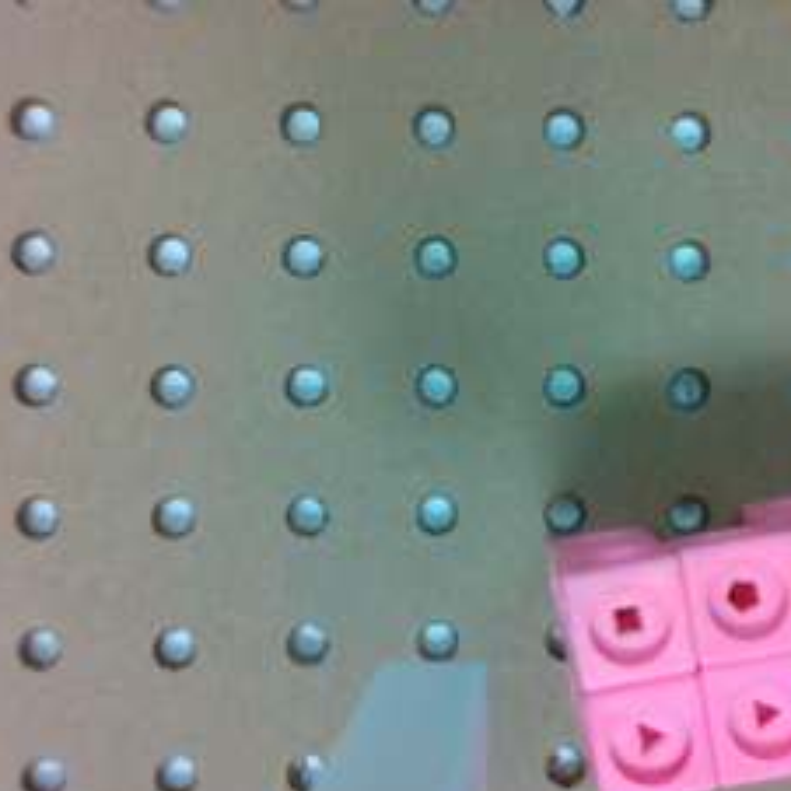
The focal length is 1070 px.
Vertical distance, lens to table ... 21 cm
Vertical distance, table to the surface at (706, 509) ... 0 cm
